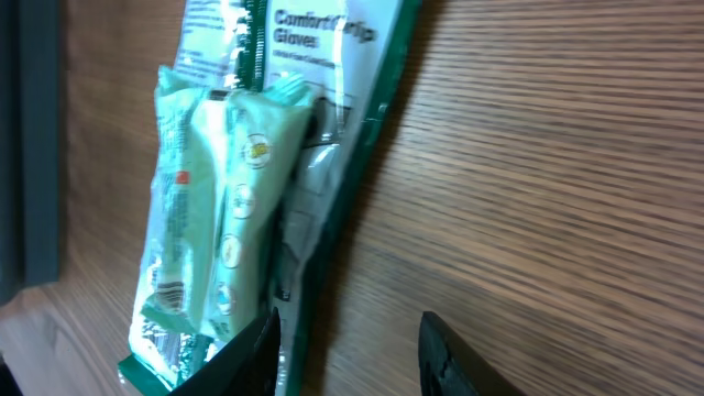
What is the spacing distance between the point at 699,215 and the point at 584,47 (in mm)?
52

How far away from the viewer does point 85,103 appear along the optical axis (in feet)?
0.989

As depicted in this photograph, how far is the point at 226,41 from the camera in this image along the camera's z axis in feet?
0.546

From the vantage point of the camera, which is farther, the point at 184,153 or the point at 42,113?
the point at 42,113

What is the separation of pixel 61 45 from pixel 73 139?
0.088 metres

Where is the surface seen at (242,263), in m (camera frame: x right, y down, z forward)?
(-0.039, 0.025, 0.132)

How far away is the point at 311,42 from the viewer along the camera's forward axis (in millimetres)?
135

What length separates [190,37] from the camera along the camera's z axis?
0.183m

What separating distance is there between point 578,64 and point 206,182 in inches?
5.31

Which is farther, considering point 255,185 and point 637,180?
point 255,185

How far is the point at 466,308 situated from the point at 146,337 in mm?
198

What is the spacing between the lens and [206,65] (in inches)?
6.93

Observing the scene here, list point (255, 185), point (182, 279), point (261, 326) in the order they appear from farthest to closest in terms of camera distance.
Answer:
point (182, 279)
point (255, 185)
point (261, 326)

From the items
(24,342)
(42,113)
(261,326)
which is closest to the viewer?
(261,326)

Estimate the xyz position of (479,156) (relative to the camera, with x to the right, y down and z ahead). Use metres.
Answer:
(0.043, -0.013, 0.118)

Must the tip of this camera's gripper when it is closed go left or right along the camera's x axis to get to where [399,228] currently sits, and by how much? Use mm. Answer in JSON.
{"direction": "right", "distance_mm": 20}

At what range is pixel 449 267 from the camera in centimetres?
12.5

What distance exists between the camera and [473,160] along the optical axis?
0.389ft

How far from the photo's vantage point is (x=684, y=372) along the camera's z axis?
3.59 inches

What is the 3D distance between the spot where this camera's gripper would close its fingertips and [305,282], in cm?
5.4

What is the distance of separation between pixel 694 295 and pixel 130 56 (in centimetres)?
31.6

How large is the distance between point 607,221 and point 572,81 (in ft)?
0.133

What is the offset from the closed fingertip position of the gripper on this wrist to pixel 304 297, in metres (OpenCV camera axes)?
(-0.018, 0.007, 0.053)

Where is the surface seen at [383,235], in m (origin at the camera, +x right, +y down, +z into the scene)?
(0.014, 0.015, 0.140)

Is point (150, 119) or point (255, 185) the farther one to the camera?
point (150, 119)

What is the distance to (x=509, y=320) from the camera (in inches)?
4.52

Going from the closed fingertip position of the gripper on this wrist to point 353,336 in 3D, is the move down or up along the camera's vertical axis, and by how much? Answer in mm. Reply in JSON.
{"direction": "down", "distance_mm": 24}
